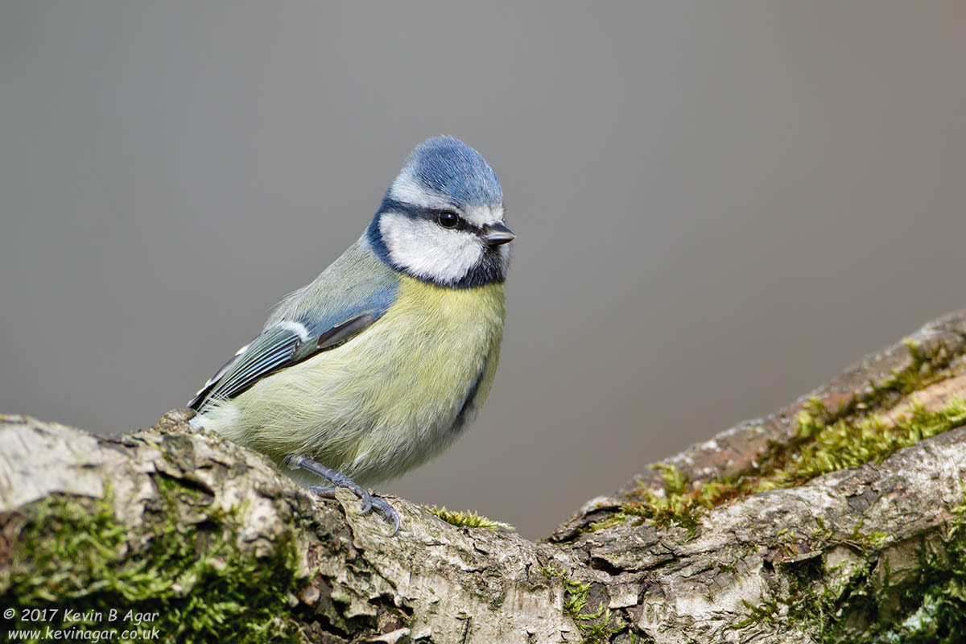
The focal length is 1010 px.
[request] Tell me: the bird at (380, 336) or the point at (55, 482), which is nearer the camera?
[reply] point at (55, 482)
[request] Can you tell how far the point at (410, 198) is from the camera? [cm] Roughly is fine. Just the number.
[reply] 21
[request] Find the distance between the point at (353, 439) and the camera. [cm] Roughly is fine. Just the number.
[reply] 19
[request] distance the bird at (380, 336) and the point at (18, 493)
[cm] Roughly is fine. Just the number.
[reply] 8
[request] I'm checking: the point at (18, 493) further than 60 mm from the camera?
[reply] Yes
